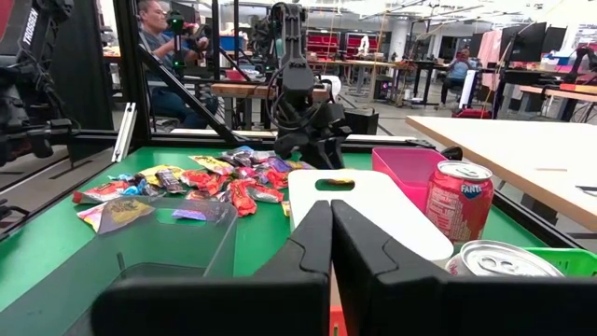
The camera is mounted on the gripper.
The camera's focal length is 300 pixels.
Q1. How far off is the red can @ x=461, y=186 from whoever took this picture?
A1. 31 centimeters

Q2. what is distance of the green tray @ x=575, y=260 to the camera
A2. 31 centimeters

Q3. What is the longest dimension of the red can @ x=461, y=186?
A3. 9 centimeters

